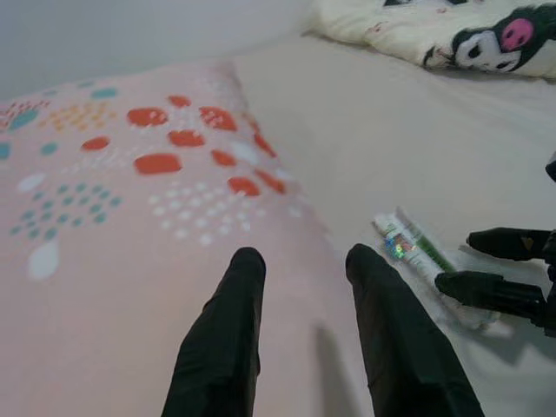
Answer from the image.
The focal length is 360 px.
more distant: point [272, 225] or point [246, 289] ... point [272, 225]
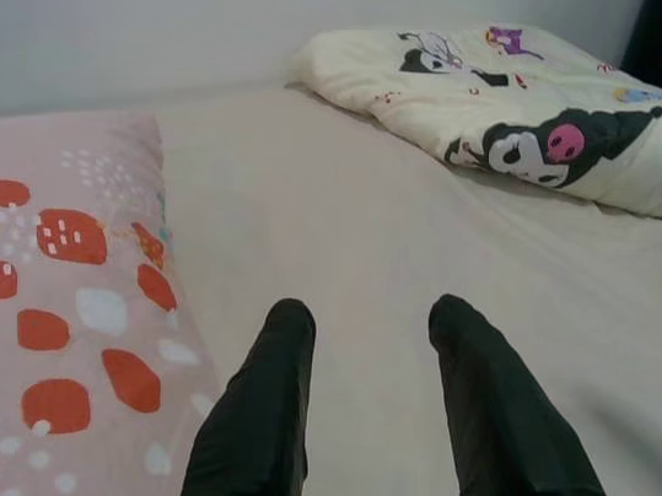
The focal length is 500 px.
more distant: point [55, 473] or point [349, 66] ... point [349, 66]
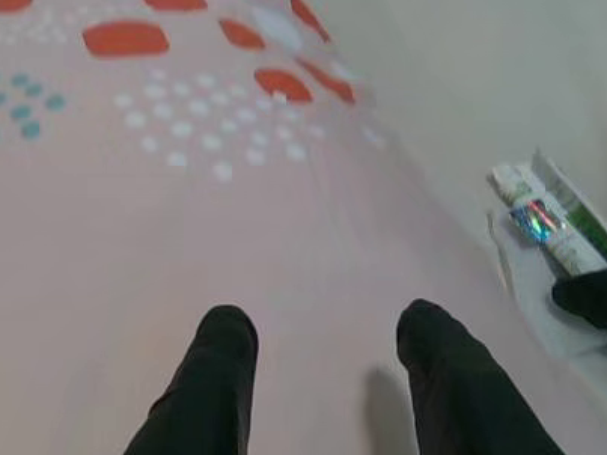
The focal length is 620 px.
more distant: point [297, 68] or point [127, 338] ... point [297, 68]
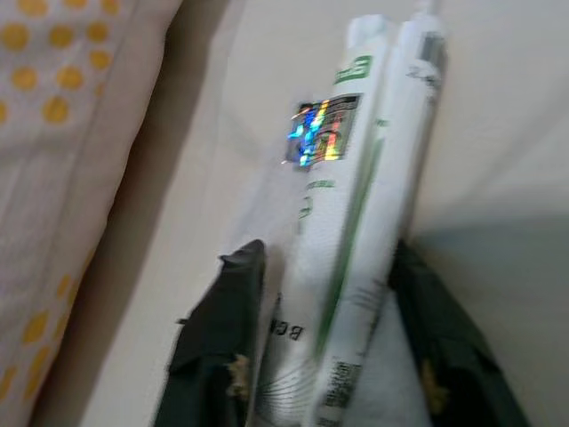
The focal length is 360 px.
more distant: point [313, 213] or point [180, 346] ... point [313, 213]
